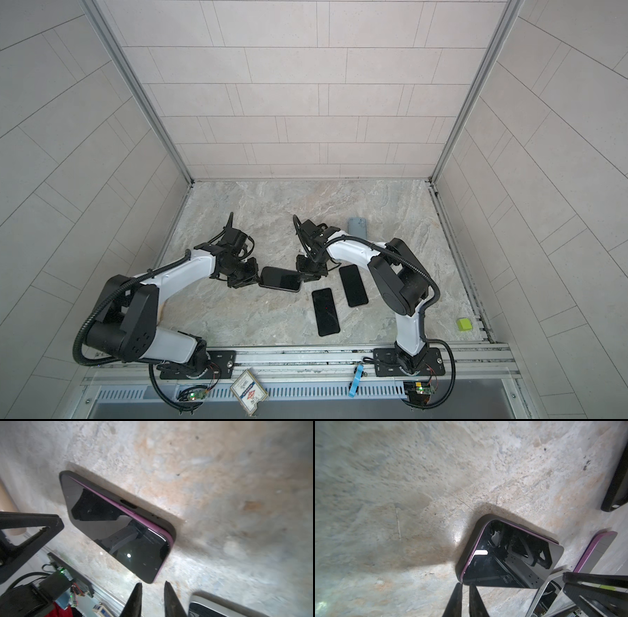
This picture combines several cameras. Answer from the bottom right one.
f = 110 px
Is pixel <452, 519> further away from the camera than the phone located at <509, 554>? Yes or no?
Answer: No
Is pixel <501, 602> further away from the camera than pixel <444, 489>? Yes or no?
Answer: Yes
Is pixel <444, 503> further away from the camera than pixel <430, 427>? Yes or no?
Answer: Yes
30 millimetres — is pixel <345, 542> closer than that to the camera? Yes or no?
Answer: No
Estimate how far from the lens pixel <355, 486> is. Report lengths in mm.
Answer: It's 63 millimetres away.
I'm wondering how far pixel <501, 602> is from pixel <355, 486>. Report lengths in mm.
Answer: 227 millimetres
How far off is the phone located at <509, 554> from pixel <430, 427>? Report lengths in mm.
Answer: Roughly 124 millimetres.
